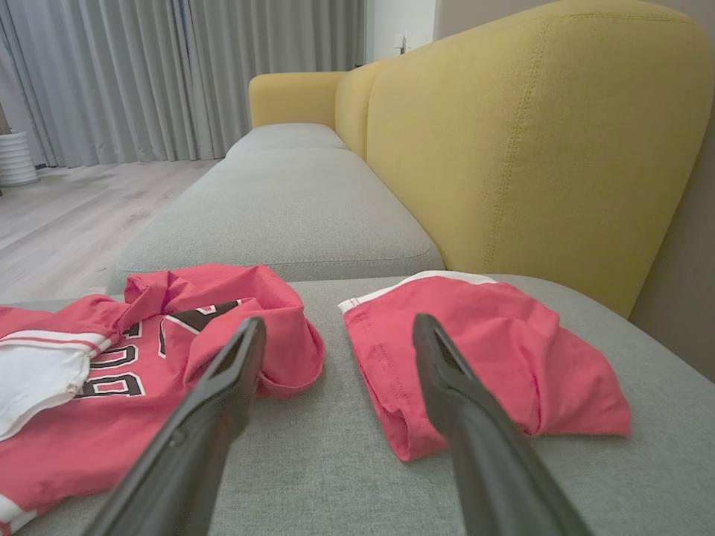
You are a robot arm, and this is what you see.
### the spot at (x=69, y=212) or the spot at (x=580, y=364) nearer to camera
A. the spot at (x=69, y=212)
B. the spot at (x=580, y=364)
B.

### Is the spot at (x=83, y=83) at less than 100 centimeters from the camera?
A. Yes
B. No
B.

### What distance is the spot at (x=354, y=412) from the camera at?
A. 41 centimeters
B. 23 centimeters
B.

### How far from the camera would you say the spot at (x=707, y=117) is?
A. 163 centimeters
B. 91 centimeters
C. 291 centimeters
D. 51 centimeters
D.

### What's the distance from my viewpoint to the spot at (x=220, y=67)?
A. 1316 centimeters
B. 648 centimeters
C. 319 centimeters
C.

